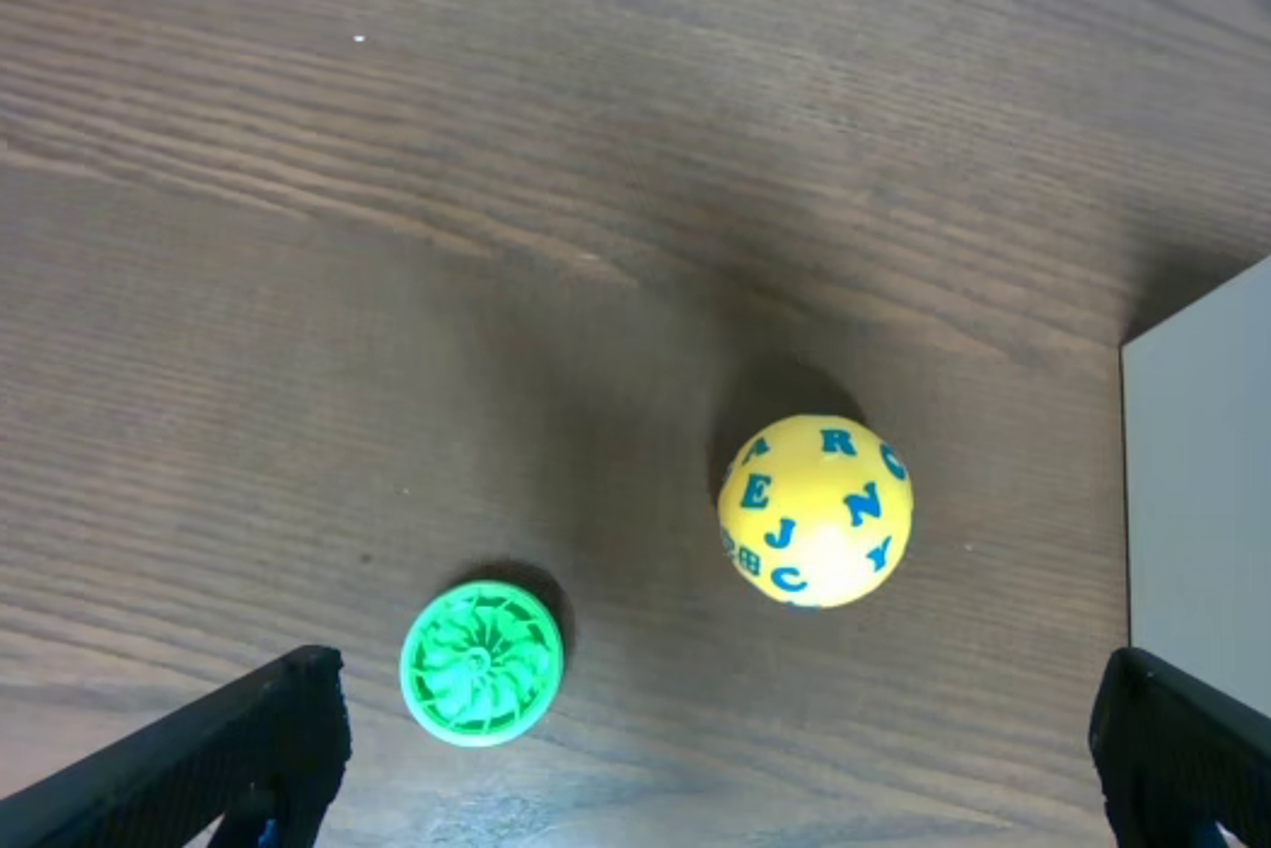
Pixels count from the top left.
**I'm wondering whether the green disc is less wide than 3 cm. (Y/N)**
N

